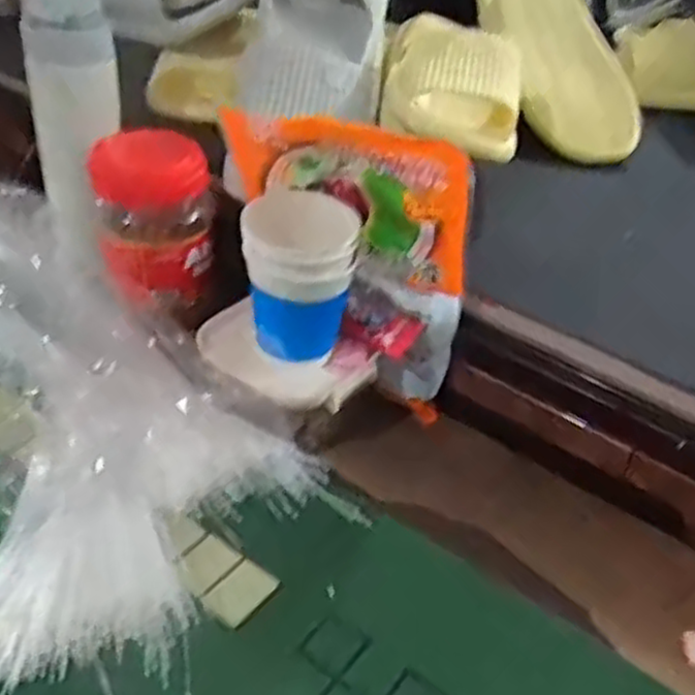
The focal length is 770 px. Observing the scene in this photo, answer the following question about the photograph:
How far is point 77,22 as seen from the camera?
0.62m

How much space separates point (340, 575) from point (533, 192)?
1.531 ft

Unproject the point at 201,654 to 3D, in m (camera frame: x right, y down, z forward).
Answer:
(-0.080, 0.170, 0.426)

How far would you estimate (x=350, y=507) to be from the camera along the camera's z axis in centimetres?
50.8

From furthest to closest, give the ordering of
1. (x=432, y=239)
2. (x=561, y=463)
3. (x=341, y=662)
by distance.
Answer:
1. (x=561, y=463)
2. (x=432, y=239)
3. (x=341, y=662)

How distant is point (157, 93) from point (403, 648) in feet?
1.80

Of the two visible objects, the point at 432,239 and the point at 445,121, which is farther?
the point at 445,121

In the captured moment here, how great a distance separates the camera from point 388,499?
0.54 meters

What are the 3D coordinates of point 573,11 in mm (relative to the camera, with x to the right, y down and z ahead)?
(227, -334, 770)

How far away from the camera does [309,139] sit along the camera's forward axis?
496 millimetres

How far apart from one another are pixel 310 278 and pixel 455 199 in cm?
10.2

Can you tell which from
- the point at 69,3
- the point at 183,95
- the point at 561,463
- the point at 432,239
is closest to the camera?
the point at 432,239

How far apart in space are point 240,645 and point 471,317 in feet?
0.88

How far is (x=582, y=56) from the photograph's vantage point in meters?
0.73

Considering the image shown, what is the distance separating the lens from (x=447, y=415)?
607 mm

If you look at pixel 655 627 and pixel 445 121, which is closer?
pixel 655 627

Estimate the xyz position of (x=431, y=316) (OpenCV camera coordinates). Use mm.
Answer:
(61, -22, 553)

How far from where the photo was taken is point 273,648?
0.43 m

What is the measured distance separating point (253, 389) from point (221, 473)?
5.9 cm

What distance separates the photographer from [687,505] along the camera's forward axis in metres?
0.50

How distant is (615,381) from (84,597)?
1.138 feet

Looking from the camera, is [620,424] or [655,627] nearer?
[655,627]

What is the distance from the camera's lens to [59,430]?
0.53 meters
